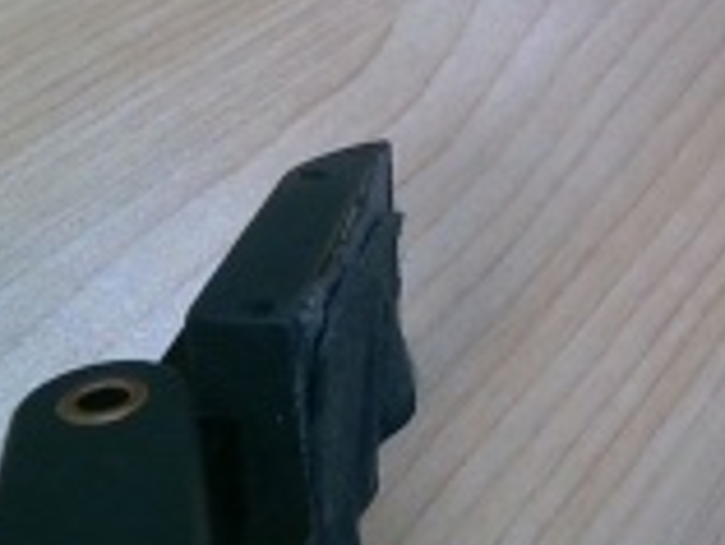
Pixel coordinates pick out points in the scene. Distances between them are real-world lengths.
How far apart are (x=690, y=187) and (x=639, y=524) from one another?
59mm

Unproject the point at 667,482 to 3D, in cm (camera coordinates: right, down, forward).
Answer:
(4.5, 3.1, 14.6)

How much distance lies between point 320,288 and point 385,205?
23mm

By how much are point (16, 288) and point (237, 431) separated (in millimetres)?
76

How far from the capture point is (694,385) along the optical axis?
0.153 meters

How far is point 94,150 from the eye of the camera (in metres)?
0.151

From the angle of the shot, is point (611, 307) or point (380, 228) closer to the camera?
point (380, 228)

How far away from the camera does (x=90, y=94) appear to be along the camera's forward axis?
0.154m

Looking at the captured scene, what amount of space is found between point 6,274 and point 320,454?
0.080 m

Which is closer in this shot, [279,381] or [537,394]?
[279,381]

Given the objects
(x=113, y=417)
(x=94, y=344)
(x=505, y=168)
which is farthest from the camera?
(x=505, y=168)

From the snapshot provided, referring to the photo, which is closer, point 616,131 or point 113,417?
point 113,417

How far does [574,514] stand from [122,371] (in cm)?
8.5

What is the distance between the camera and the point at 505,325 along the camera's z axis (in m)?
0.151

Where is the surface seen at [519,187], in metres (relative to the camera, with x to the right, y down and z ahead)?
(0.026, -0.014, 0.161)

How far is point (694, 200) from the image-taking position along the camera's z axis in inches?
6.52

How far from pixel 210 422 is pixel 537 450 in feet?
0.260

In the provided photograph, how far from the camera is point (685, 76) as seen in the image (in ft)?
0.575

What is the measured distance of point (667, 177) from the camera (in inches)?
6.54

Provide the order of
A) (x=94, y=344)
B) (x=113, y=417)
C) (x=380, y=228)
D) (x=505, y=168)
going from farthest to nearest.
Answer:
(x=505, y=168) > (x=94, y=344) > (x=380, y=228) > (x=113, y=417)

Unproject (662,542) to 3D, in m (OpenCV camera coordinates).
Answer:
(0.044, 0.039, 0.143)

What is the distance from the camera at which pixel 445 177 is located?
15.9 centimetres

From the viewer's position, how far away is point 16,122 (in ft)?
0.495
